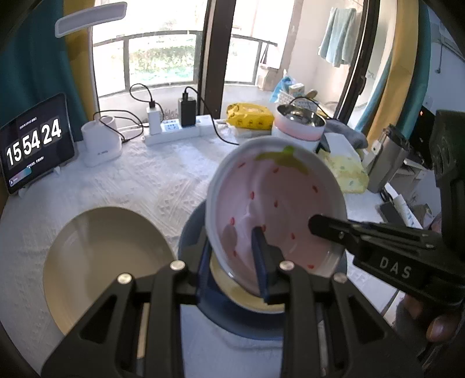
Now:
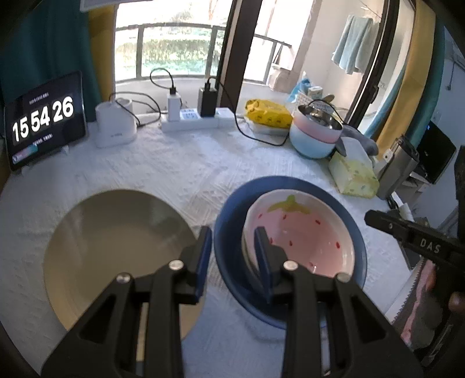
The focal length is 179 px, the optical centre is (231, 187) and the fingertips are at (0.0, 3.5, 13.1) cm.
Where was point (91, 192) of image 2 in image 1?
[82, 210]
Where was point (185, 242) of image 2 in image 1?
[163, 254]
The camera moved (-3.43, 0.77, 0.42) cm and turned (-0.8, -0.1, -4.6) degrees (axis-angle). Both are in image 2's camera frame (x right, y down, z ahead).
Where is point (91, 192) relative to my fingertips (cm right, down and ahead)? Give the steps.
In image 1: (82, 210)
Lens distortion: too large to triangulate
Depth by eye ≈ 22.6 cm
Right of the camera ≈ -22.7 cm
Down from the camera ≈ 0.8 cm
Offset = (right, down, depth) - fingertips = (-22.7, 0.8, 22.6) - (0.0, 3.5, 13.1) = (-22.7, -2.7, 9.5) cm
Would closing now pinch that exact spot? no
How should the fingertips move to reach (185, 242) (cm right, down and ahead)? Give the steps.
In image 1: (163, 254)
Lens distortion: too large to triangulate
Depth by eye ≈ 18.3 cm
Right of the camera ≈ -4.9 cm
Down from the camera ≈ 5.9 cm
Offset = (right, down, depth) - fingertips = (-4.9, 5.9, 18.3) - (0.0, 3.5, 13.1) = (-4.9, 2.4, 5.2) cm
Would closing now pinch that exact spot? no
